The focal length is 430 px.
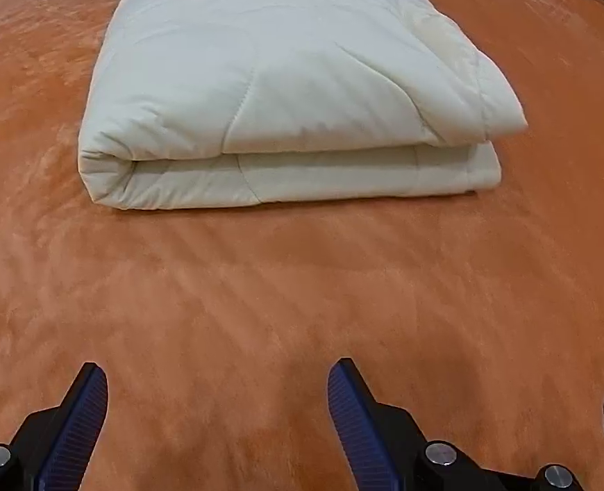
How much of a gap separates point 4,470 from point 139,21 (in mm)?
267

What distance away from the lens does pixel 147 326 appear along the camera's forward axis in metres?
0.20

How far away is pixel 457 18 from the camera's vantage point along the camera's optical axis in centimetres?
50.8

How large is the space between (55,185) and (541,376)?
1.057 ft

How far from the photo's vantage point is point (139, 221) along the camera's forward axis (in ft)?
0.78

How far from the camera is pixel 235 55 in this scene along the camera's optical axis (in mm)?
198

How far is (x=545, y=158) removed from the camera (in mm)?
316

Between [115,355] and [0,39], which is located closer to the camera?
[115,355]

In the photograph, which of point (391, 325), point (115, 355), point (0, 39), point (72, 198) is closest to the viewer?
point (115, 355)

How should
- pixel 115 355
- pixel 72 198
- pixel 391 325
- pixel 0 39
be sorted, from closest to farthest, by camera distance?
pixel 115 355 < pixel 391 325 < pixel 72 198 < pixel 0 39

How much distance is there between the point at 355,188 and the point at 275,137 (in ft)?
0.21

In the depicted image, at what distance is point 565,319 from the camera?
22.0 cm

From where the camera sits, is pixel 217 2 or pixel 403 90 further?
pixel 217 2

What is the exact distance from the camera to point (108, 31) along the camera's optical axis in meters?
0.27

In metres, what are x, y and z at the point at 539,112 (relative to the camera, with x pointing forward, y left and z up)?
(0.373, -0.246, 0.132)

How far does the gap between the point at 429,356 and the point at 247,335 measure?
90mm

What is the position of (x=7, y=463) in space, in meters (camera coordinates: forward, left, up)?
(0.059, 0.054, -0.042)

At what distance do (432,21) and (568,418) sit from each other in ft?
0.75

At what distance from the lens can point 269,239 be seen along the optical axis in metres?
0.24

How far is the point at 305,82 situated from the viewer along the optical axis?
0.20 m

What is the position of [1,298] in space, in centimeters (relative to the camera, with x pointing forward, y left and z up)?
(19.5, 16.6, -2.9)

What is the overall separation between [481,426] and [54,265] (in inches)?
9.49
